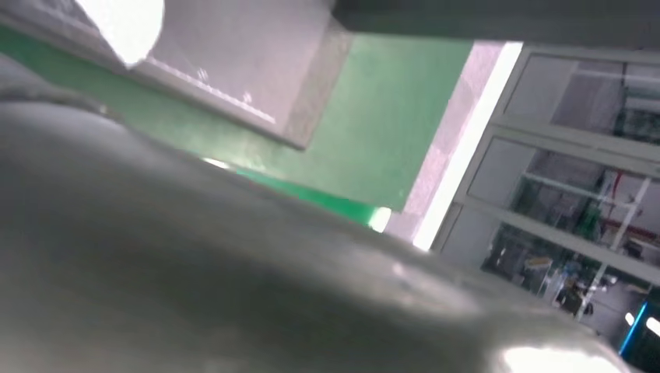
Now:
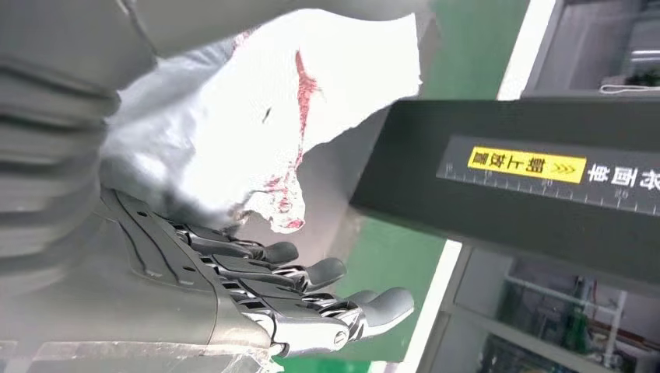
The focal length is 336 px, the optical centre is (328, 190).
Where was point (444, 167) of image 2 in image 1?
out of view
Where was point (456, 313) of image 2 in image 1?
[469, 204]
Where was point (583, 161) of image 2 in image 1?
out of view
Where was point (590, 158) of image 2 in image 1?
out of view
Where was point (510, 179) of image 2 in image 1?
out of view
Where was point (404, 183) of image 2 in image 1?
out of view
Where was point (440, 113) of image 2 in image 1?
out of view
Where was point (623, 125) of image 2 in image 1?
out of view
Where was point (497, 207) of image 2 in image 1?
out of view
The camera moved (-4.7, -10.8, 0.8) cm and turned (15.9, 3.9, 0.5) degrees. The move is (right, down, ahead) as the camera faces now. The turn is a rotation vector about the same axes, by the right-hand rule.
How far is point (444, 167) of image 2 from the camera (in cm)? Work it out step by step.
Same point in image 1: out of view, so can't triangulate
Depth ≈ 35.9 cm
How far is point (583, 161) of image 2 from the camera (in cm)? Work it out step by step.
Same point in image 1: out of view, so can't triangulate
Depth ≈ 28.9 cm
